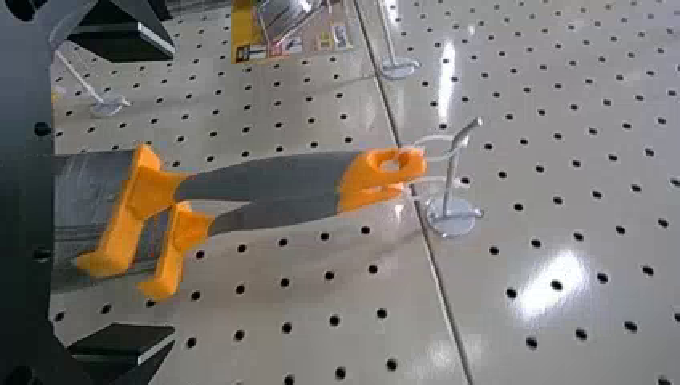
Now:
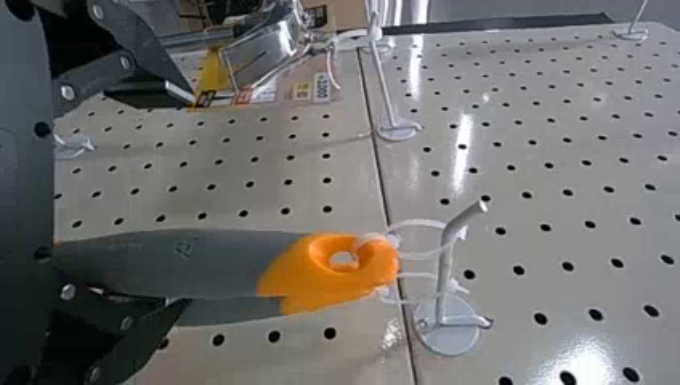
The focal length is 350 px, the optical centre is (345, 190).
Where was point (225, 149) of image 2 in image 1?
[249, 96]
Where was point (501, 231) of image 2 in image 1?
[489, 146]
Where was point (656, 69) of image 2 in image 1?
out of view
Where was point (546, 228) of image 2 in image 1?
[524, 142]
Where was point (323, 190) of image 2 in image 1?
[341, 124]
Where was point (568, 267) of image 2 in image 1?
[540, 169]
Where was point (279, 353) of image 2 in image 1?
[330, 247]
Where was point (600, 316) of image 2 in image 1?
[561, 202]
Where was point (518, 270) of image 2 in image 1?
[502, 174]
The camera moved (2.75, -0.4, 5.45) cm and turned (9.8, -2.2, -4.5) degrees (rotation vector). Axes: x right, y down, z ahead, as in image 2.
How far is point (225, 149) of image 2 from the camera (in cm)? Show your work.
In image 1: (249, 96)
Lens distortion: small
With the camera's turn undone = (249, 96) rotated by (-9.8, 2.2, 4.5) degrees = (271, 152)
Shift in x = 271 − 225 = 46 px
Pixels from centre = 271 − 345 = -74 px
Depth = (focal length × move right − pixels from centre × move ahead) / shift = (350 × 2.75 − (-74) × 5.45) / 46 = (962.5 − (-403.3)) / 46 = 1365.8 / 46 = 29.7 cm
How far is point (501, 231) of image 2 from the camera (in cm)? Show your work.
In image 1: (489, 146)
Lens distortion: small
With the camera's turn undone = (489, 146) rotated by (-9.8, 2.2, 4.5) degrees = (505, 218)
Shift in y = 218 − 231 = -13 px
Pixels from centre = 218 − 190 = 28 px
Depth = (focal length × move down − pixels from centre × move ahead) / shift = (350 × (-0.4) − 28 × 5.45) / (-13) = (-140 − 152.6) / (-13) = -292.6 / (-13) = 22.5 cm
